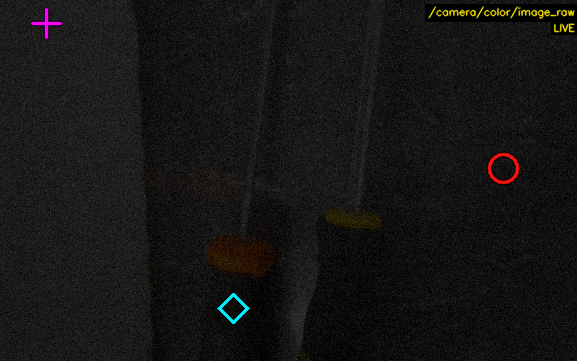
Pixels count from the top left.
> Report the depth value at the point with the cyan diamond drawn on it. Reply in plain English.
The camera is 0.10 metres from the point with the cyan diamond drawn on it.
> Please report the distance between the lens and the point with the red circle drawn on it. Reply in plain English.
Roughly 0.08 metres from the viewpoint.
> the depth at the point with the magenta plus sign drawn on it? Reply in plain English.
The point with the magenta plus sign drawn on it sits about 0.09 metres away.
